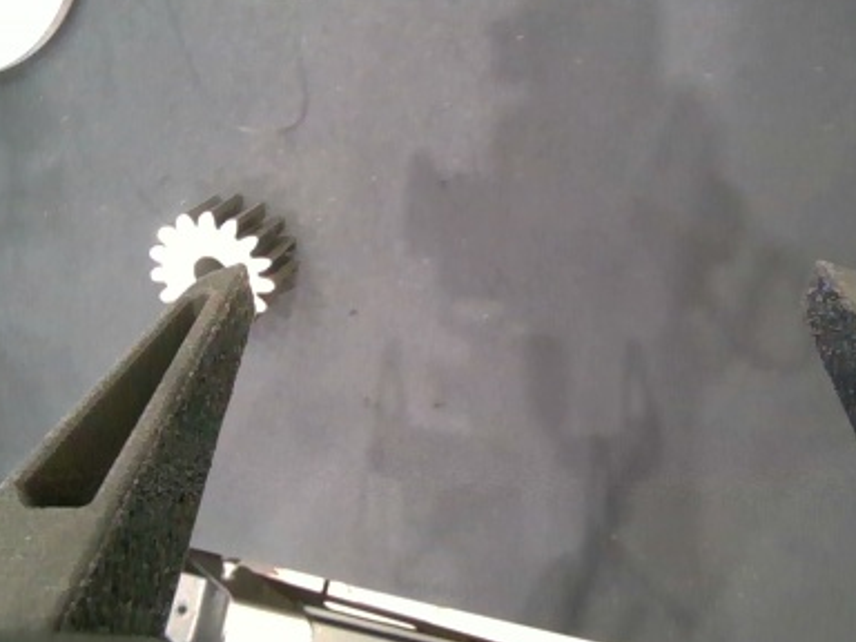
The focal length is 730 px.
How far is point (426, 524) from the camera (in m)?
0.360
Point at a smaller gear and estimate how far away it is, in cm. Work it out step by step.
Location: (221, 237)
Endpoints: (159, 245), (293, 258)
Apparent size = sqrt((293 - 159)^2 + (258 - 245)^2) = 135 px
True size: about 5.2 cm
Distance = focal length * true size / apparent size = 730 * 5.2 / 135 = 28.1 cm
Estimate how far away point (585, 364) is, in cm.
31.4
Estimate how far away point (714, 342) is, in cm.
30.2
